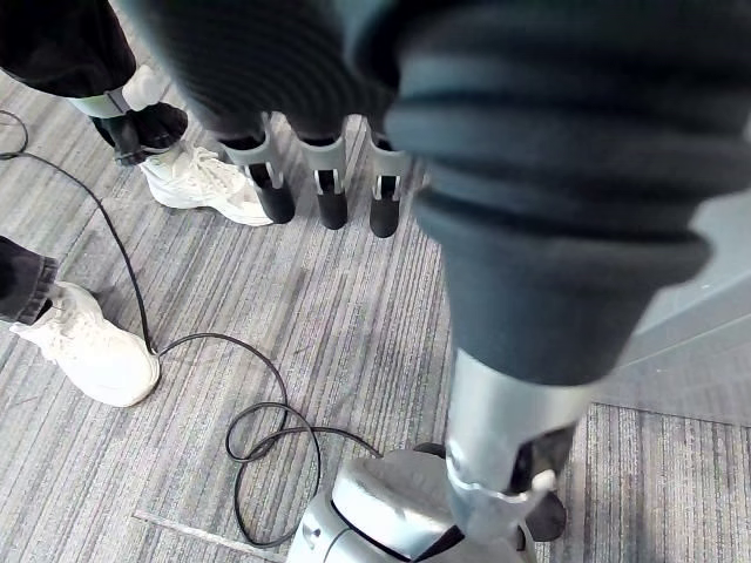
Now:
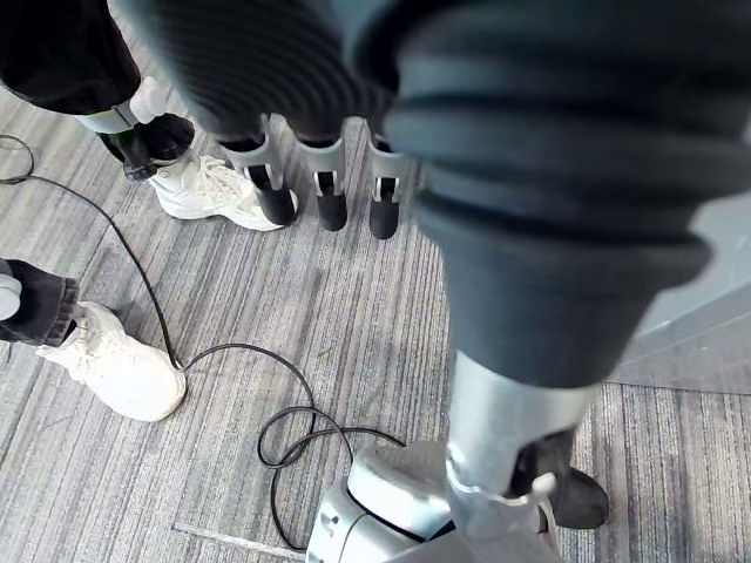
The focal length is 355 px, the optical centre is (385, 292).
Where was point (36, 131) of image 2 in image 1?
[33, 110]
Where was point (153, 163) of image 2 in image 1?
[143, 150]
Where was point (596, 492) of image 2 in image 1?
[555, 505]
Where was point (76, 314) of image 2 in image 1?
[53, 294]
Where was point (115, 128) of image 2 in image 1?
[107, 113]
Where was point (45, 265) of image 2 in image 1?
[28, 243]
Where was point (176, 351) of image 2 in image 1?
[153, 338]
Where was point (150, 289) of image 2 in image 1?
[133, 274]
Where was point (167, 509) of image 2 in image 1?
[129, 496]
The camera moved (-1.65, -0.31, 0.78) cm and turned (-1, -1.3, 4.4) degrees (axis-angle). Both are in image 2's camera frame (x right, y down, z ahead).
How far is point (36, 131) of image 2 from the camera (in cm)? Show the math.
Match in image 1: (33, 110)
Lens distortion: small
Corrected for the turn = (33, 110) rotated by (1, 1.3, -4.4) degrees = (33, 133)
Parallax in x = 33 - 36 = -3 px, too small to triangulate
Depth ≈ 81.4 cm
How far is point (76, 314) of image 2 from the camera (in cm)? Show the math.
Match in image 1: (53, 294)
Lens distortion: small
Corrected for the turn = (53, 294) rotated by (1, 1.3, -4.4) degrees = (69, 312)
Parallax in x = 69 - 76 = -7 px, too small to triangulate
Depth ≈ 48.4 cm
